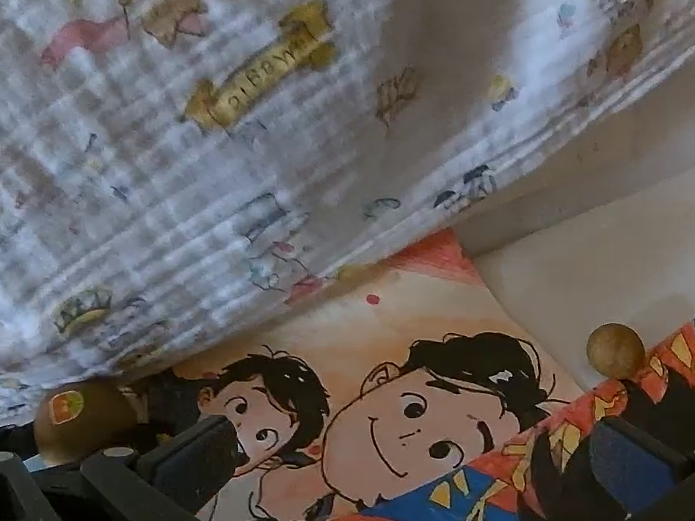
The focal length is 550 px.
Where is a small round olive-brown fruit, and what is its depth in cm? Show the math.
Location: (617, 354)
Opposite edges: (616, 323), (616, 378)
Size in the image = 378 − 323 = 55 px
True size ≈ 2.6 cm
Distance = focal length × true size ÷ size in the image = 550 × 2.6 ÷ 55 = 26.0 cm
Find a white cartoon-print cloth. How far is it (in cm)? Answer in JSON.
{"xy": [160, 59], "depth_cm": 18.6}
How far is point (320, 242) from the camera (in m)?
0.273
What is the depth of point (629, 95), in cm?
28.1
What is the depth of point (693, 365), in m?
0.251
